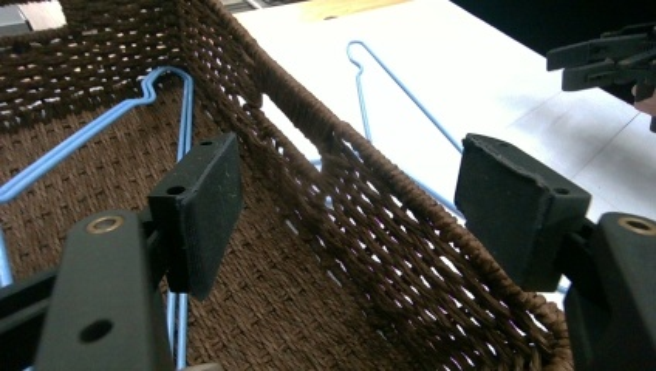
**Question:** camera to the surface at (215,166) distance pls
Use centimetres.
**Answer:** 9.1

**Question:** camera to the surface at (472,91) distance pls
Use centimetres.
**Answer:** 45.4

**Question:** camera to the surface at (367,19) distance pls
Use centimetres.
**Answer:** 53.5

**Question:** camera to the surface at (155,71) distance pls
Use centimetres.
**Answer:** 31.9

